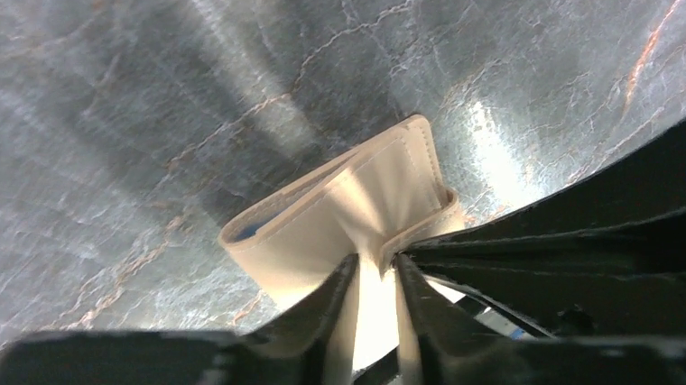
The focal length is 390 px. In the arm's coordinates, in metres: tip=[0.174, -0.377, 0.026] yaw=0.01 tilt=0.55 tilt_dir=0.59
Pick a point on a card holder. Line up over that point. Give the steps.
Card holder: pixel (373, 202)
Where the gripper would land: (374, 262)
Offset right in the picture: about 0.000 m
Offset up in the picture: about 0.028 m
Picture right, in the arm's axes = (cos(yaw), sin(yaw)) = (cos(0.01), sin(0.01)) = (1.000, 0.010)
Picture up, in the arm's axes = (-sin(yaw), cos(yaw)) = (-0.010, 1.000)
Move = offset right * picture right + offset up * picture up = 0.000 * (1.000, 0.010) + 0.028 * (-0.010, 1.000) = (0.000, 0.028) m
Target = tip + move = (0.174, -0.377) + (0.000, 0.028) = (0.174, -0.349) m
Distance to move = sqrt(0.000^2 + 0.028^2) = 0.028 m
Lined up already (within 0.02 m)? 0.028 >= 0.02, so no
